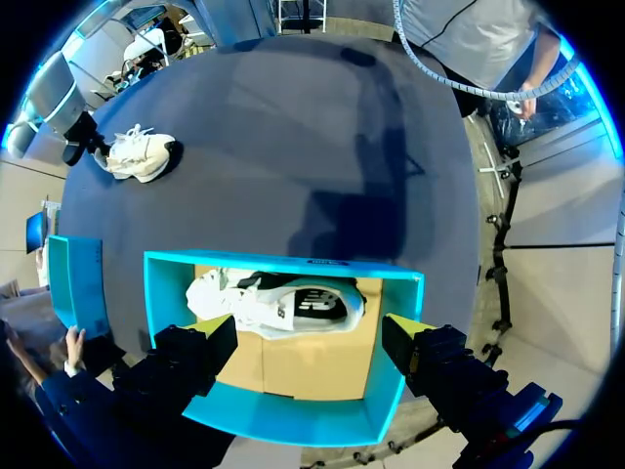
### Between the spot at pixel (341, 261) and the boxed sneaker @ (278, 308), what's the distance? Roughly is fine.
147 millimeters

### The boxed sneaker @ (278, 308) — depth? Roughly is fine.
250 millimeters

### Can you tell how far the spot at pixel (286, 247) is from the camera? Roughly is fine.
360 millimeters

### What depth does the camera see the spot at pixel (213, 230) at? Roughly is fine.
367 millimeters

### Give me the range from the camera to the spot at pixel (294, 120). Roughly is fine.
370 millimeters

